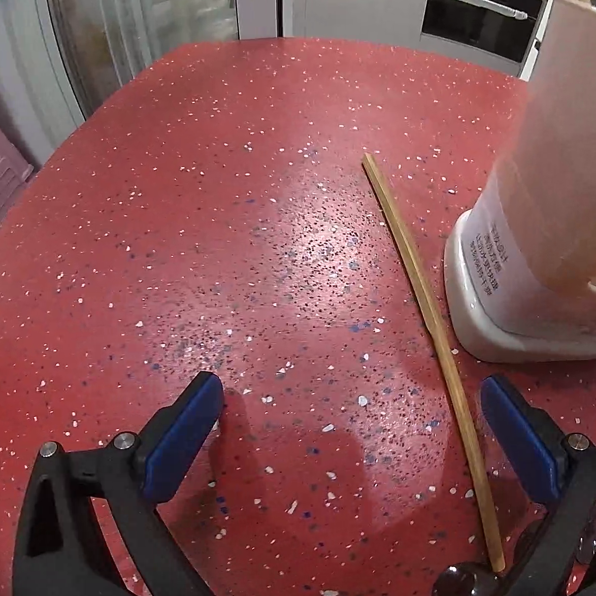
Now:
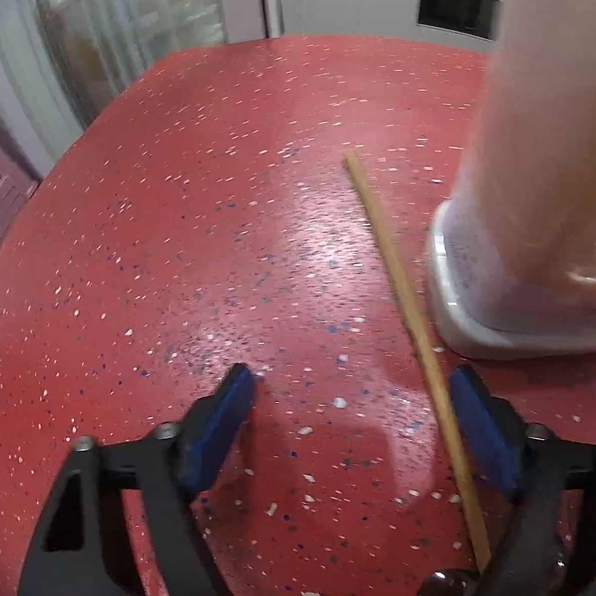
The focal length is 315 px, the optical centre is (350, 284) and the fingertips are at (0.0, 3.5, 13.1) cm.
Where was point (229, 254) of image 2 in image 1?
[248, 249]
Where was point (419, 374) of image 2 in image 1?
[437, 374]
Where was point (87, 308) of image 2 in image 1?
[93, 297]
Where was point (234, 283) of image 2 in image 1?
[254, 278]
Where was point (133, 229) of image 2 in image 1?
[144, 218]
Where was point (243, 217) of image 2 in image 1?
[262, 213]
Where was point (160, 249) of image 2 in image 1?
[174, 240]
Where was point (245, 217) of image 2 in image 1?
[264, 213]
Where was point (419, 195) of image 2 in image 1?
[435, 204]
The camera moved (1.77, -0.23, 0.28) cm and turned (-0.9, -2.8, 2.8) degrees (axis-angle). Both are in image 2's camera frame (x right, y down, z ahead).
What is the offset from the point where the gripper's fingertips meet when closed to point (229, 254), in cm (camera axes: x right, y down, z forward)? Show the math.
Same point in image 1: (248, 249)
Lens distortion: too large to triangulate
Depth ≈ 15.5 cm
Right of the camera ≈ -6.3 cm
Down from the camera ≈ -1.6 cm
Offset = (right, down, depth) − fingertips = (-6.3, -1.6, 15.5) − (0.0, 3.5, 13.1) = (-6.3, -5.1, 2.4) cm
If I closed now, would that point be between the fingertips? no
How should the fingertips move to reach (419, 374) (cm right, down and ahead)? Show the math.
Same point in image 1: (437, 374)
Lens distortion: small
Without the rotation = (437, 374) rotated by (0.9, 2.8, -2.8) degrees = (458, 365)
Shift in x = 458 − 419 = 39 px
Pixels from centre = 458 − 350 = 108 px
Depth = (focal length × move right − pixels from centre × move ahead) / shift = (315 × 1.77 − 108 × 0.28) / 39 = (557.55 − 30.24) / 39 = 527.31 / 39 = 13.5 cm
Right of the camera ≈ 3.1 cm
Down from the camera ≈ 4.1 cm
Offset = (right, down, depth) − fingertips = (3.1, 4.1, 13.5) − (0.0, 3.5, 13.1) = (3.1, 0.6, 0.4) cm
If I closed now, would that point be between the fingertips? maybe
